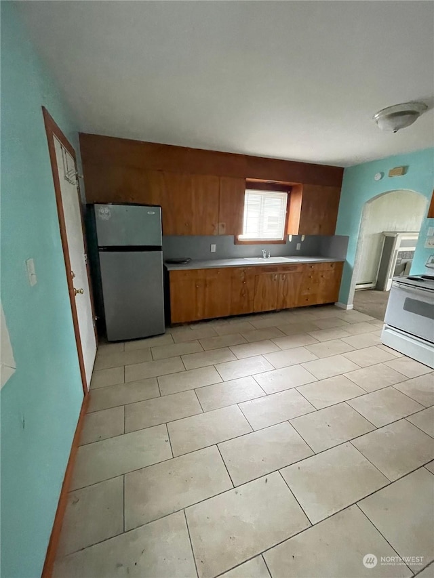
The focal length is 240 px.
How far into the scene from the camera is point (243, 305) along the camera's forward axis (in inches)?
146

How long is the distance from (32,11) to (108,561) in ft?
8.34

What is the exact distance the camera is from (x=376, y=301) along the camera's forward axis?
4.63m

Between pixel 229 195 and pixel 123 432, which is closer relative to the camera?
pixel 123 432

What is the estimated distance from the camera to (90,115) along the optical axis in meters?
2.17

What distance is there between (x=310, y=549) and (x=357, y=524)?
11.7 inches

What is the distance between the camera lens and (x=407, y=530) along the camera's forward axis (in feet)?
3.98

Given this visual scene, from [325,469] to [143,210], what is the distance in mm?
2735

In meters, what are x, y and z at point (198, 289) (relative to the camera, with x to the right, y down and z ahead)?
(-0.26, 0.00, 3.35)

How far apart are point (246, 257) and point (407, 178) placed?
94.8 inches

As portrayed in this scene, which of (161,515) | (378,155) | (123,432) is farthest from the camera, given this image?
(378,155)

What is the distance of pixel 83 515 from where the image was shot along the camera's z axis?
1.23m

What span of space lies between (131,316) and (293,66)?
268 centimetres

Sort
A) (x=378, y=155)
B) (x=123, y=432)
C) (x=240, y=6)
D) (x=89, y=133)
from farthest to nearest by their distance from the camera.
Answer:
(x=378, y=155)
(x=89, y=133)
(x=123, y=432)
(x=240, y=6)

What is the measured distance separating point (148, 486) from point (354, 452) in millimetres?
1351

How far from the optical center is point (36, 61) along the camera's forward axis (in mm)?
1335

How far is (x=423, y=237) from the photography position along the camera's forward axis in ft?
9.75

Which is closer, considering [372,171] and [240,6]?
[240,6]

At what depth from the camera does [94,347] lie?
2617 millimetres

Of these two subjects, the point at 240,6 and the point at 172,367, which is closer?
the point at 240,6

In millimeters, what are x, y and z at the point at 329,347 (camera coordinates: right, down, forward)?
(1386, 729, 2916)

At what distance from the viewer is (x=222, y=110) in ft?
6.60

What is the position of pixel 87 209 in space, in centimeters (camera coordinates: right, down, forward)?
(-154, -95, 282)
